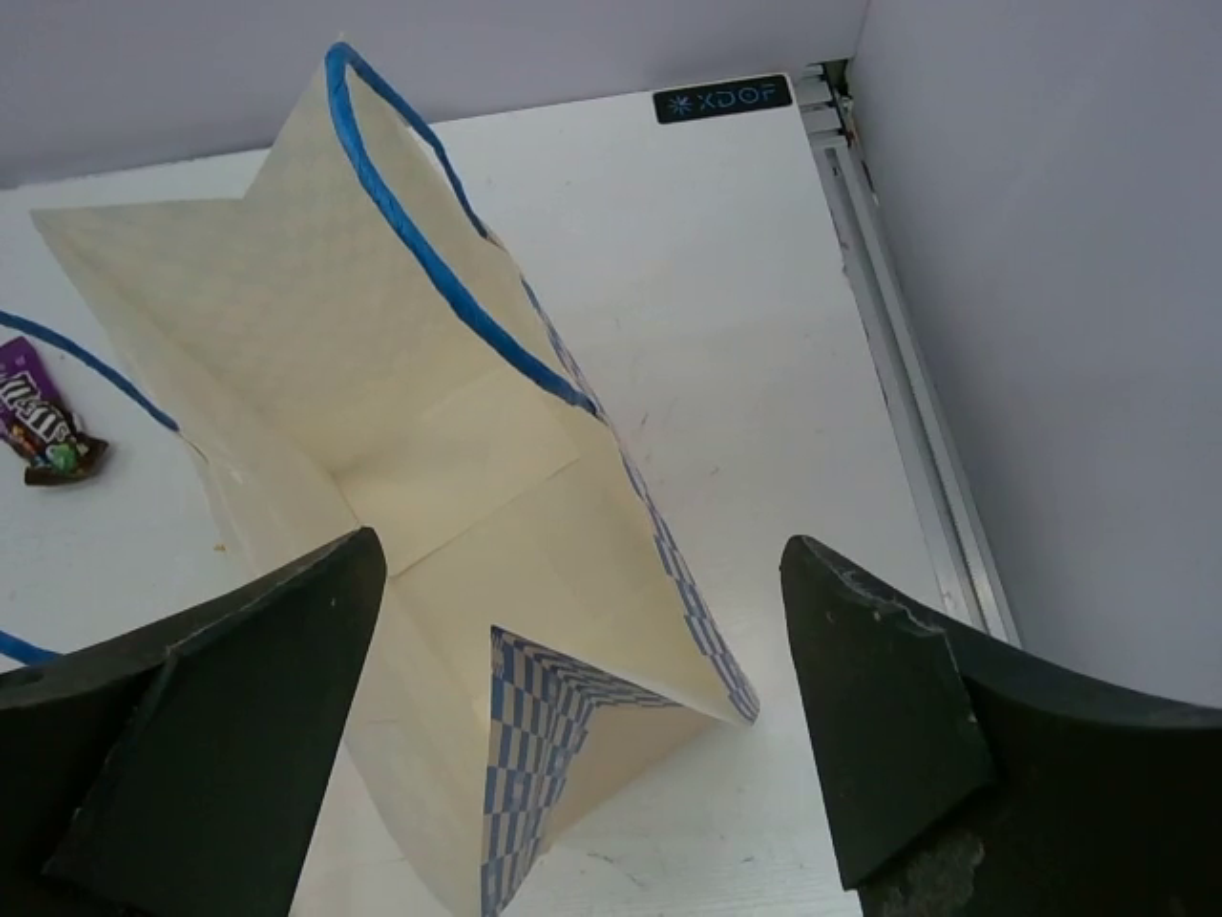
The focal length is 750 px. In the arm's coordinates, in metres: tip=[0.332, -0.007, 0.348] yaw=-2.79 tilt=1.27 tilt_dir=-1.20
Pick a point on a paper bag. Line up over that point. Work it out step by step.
Paper bag: pixel (346, 344)
Where the gripper would land: (641, 697)
Error right in the image: about -0.138 m
Error up in the image: about 0.154 m
Image right, in the arm's axes = (cos(yaw), sin(yaw)) = (cos(-2.79), sin(-2.79)) = (-0.939, -0.344)
Image up, in the arm's axes = (-sin(yaw), cos(yaw)) = (0.344, -0.939)
Move = error right * image right + error up * image up = -0.138 * (-0.939, -0.344) + 0.154 * (0.344, -0.939) = (0.183, -0.097) m
Target = tip + move = (0.332, -0.007) + (0.183, -0.097) = (0.515, -0.104) m
Distance to move = sqrt(0.183^2 + (-0.097)^2) = 0.207 m
Lined up to begin with (within 0.02 m)? 0.207 >= 0.02, so no
